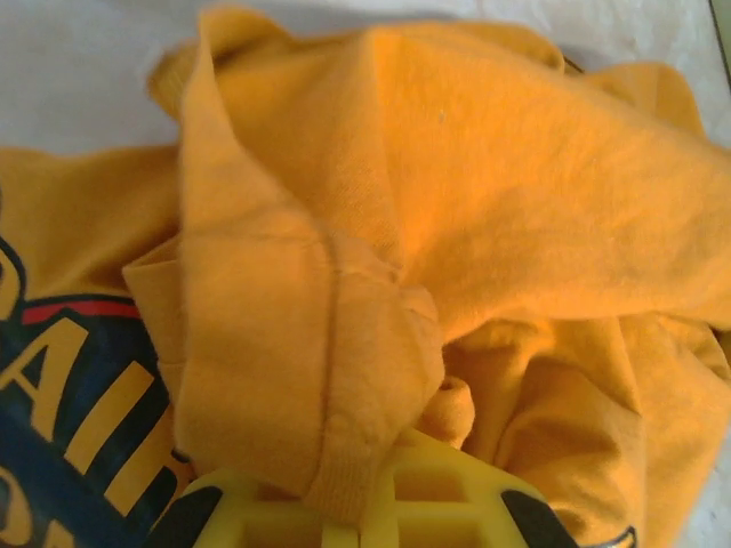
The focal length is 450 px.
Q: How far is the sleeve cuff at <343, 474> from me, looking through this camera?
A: I'd estimate 62 millimeters.
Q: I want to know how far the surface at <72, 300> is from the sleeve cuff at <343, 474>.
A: I get 97 millimeters.
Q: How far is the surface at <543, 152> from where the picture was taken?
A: It's about 130 millimeters away.
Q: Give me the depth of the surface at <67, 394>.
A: Maybe 117 millimeters.
